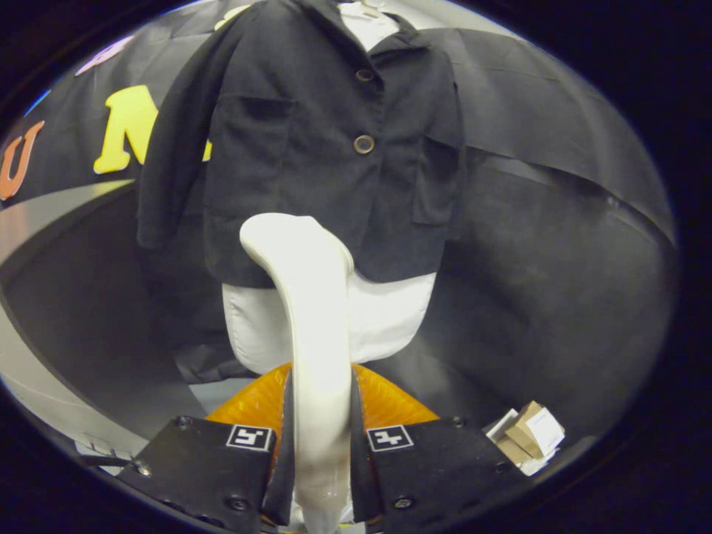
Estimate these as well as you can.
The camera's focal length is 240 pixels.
**Which is the closer of the two, the spot at column 457, row 131 or the white garment steamer at column 308, row 311?**
white garment steamer at column 308, row 311

**Work out how far the spot at column 395, row 141 is from the camera's viewpoint. Give it in centimetres.**
26.2

**Where along the depth axis is the black jacket at column 320, row 140, counting from the camera, in centimetres?**
22.3

**What's the distance from my viewpoint to the spot at column 387, row 185, in centimetres?**
27.7

